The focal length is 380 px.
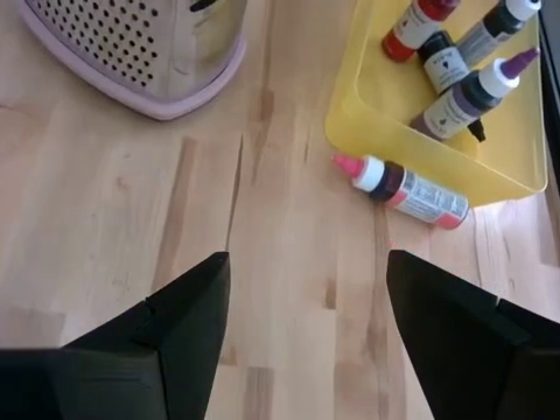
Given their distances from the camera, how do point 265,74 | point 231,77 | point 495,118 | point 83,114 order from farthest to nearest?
point 495,118 > point 265,74 > point 231,77 > point 83,114

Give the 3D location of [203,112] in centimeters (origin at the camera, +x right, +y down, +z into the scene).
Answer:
(-6.0, -7.7, 29.9)

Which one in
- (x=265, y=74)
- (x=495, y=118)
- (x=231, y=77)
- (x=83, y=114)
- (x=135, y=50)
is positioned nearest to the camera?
(x=135, y=50)

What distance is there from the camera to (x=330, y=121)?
32.2 centimetres

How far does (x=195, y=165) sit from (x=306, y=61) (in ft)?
0.51

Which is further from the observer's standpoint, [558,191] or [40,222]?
[558,191]

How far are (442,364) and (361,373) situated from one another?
213mm

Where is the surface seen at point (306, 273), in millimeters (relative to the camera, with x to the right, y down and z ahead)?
(19, 47, 284)

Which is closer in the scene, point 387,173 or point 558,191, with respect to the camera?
point 387,173

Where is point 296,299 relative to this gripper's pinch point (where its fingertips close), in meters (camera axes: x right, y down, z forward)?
(0.001, 0.046, 0.165)

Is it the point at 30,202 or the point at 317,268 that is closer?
the point at 30,202

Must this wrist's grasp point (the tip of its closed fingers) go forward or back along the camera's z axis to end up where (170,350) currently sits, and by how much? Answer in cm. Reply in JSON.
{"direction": "back", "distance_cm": 4.7}

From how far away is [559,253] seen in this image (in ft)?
1.27

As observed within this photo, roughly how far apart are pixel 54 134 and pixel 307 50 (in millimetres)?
230

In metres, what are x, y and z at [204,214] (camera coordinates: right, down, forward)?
(-0.053, 0.003, 0.271)

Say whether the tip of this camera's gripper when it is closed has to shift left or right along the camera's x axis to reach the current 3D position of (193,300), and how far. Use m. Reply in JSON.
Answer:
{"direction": "left", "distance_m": 0.028}

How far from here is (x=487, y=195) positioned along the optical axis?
320mm

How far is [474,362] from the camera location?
0.224 feet

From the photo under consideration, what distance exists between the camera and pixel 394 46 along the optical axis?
0.38 meters

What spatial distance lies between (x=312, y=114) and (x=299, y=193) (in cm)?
7.8

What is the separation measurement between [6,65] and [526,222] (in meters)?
0.47

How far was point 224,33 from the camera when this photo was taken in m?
0.25

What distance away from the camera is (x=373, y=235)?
1.036 feet

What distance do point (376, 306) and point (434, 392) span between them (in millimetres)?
219

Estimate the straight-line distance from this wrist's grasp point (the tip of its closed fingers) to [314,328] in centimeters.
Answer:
17.6

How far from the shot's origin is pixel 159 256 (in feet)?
0.82

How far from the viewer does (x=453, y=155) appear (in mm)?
288
